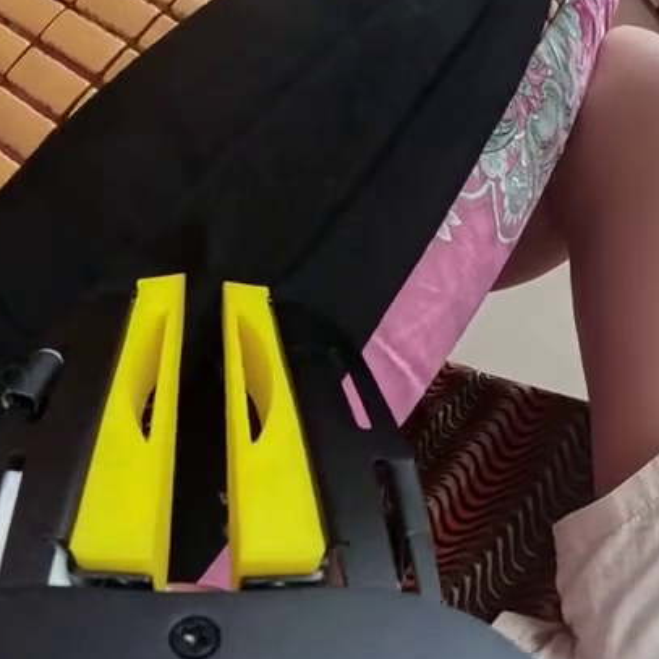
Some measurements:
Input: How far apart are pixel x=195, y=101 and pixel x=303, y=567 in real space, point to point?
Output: Around 207 millimeters.
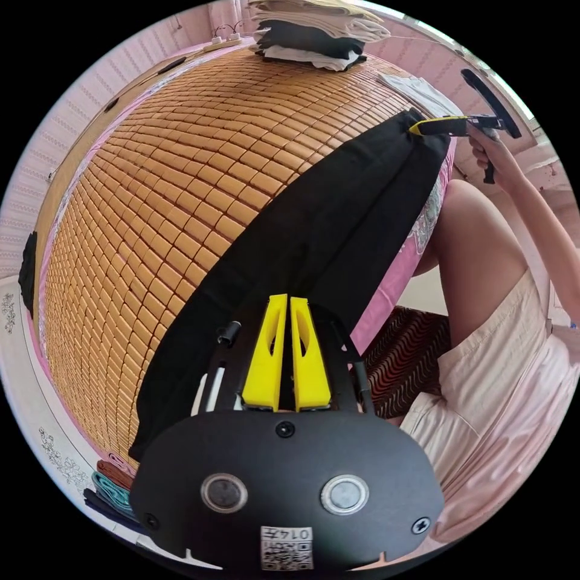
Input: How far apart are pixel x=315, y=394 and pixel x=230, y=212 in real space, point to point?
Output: Around 249 millimeters.
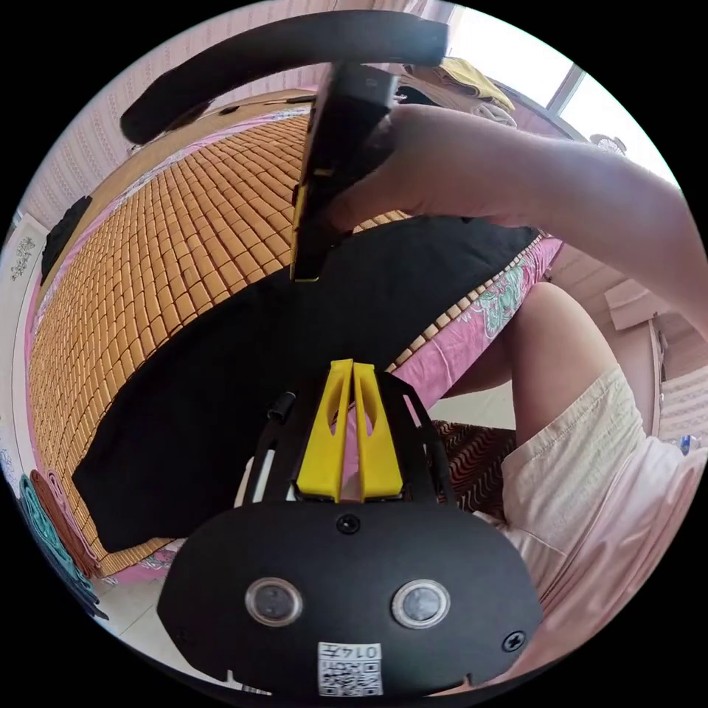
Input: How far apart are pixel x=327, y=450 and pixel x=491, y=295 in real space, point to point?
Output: Around 370 millimeters.
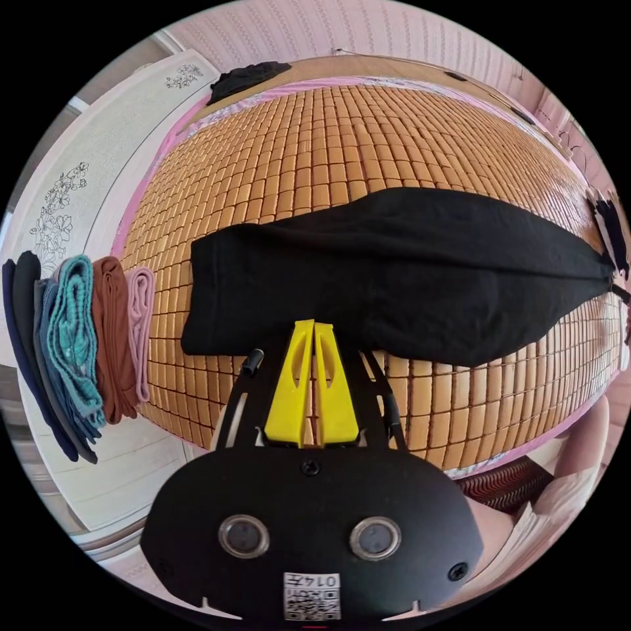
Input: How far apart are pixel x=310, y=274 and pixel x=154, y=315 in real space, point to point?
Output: Around 325 millimeters.
